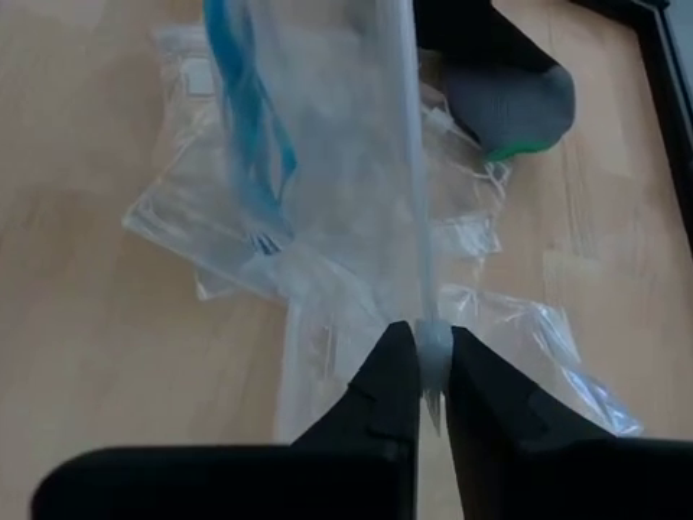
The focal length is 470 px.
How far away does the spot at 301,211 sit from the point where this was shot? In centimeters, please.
22.1 cm.
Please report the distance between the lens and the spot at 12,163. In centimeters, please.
20.6 cm.
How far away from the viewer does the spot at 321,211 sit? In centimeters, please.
22.0 cm.
